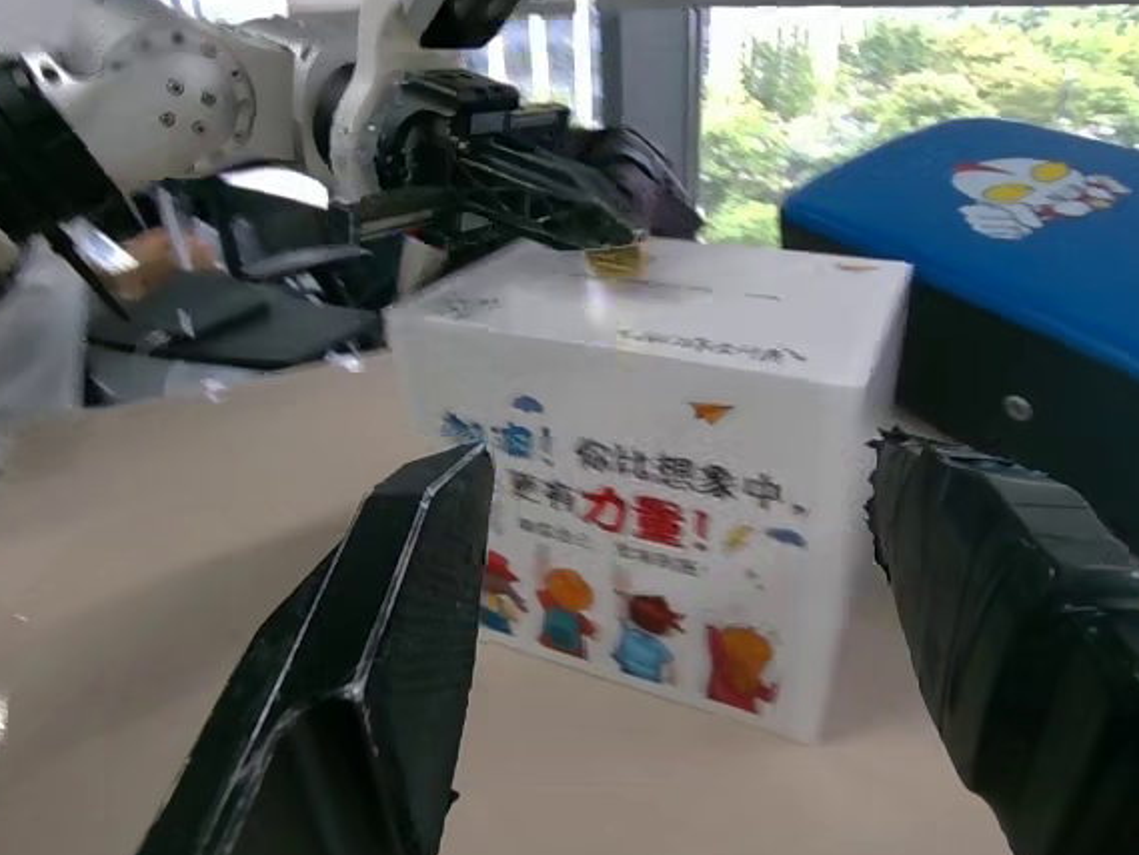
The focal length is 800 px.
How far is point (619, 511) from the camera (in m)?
0.27
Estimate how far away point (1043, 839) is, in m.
0.07
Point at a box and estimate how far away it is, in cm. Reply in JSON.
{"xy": [677, 415], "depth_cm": 24.8}
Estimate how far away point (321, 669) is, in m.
0.06
